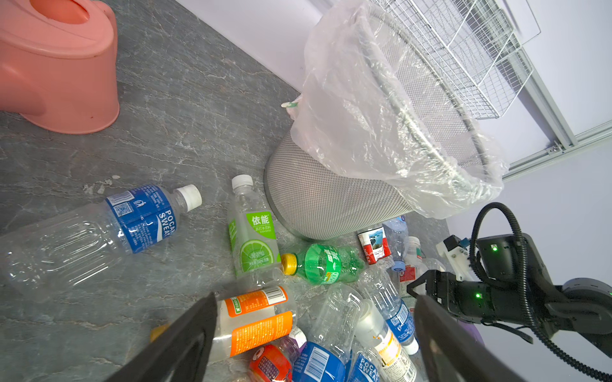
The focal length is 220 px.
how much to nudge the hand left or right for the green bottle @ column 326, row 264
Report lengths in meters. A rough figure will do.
right by 0.03 m
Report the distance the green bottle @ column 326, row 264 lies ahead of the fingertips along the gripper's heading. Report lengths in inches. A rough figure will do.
approx. 8 in
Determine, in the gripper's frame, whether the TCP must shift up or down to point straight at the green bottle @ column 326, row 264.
down
